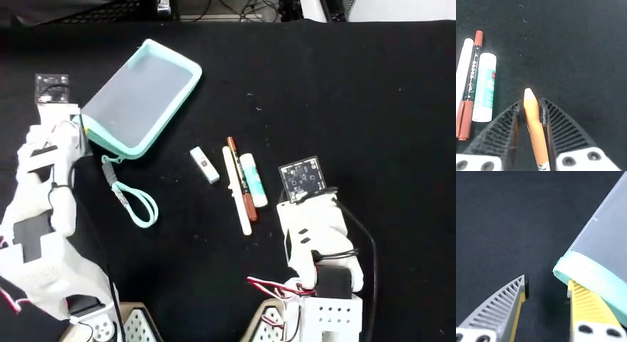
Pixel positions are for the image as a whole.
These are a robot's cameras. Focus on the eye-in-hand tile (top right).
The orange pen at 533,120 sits 0.128 m from the camera.
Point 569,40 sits 0.270 m from the camera.
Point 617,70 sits 0.273 m from the camera.
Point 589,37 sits 0.285 m from the camera.
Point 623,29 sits 0.321 m from the camera.
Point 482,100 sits 0.172 m from the camera.
